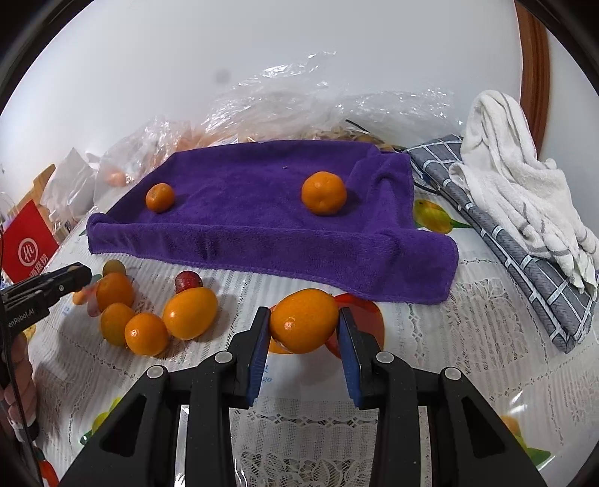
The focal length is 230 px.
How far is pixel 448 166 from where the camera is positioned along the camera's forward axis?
0.24 meters

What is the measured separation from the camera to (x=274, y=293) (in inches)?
6.53

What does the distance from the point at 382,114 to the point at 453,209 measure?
16.0 centimetres

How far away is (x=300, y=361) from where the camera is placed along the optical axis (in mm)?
128

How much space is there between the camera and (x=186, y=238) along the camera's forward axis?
173 mm

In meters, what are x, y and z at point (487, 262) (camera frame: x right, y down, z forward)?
(0.175, 0.007, 0.168)

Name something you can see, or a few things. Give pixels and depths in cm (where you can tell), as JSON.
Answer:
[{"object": "white towel", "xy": [517, 187]}, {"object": "red box", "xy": [28, 247]}, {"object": "grey checked cloth", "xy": [524, 259]}, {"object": "purple towel", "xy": [262, 217], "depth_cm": 22.6}, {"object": "oval orange fruit", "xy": [303, 322], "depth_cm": 10.1}]

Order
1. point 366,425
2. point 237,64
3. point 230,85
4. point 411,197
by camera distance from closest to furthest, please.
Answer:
1. point 366,425
2. point 411,197
3. point 237,64
4. point 230,85

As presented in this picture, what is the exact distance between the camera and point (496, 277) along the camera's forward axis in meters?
0.15

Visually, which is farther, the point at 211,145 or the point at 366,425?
the point at 211,145

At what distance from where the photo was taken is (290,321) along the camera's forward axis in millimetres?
101

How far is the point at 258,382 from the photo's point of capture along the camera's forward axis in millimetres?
76

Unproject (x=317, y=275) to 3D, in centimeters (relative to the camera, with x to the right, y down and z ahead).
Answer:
(1.0, 1.5, 16.7)

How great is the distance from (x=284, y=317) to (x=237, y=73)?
17.82 inches

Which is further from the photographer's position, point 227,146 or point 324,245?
point 227,146

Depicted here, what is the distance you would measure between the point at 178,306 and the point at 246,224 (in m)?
0.11

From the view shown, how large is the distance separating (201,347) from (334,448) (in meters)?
0.11

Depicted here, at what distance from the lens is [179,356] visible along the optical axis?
131mm
